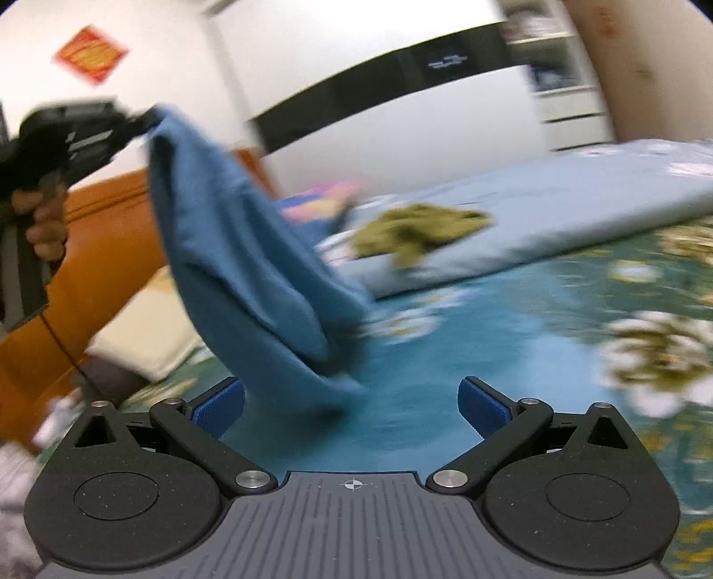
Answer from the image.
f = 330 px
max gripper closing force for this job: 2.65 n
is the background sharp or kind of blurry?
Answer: the background is fairly blurry, while the gripper at the bottom looks much sharper.
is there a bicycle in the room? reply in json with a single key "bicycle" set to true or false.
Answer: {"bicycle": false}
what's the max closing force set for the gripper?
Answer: the max closing force is set to 2.65 n.
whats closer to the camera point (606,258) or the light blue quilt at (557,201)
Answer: point (606,258)
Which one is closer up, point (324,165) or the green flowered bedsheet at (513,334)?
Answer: the green flowered bedsheet at (513,334)
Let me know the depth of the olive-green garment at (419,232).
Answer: 0.597 m
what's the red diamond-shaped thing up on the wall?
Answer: it looks like a red and gold paper decoration stuck to the wall.
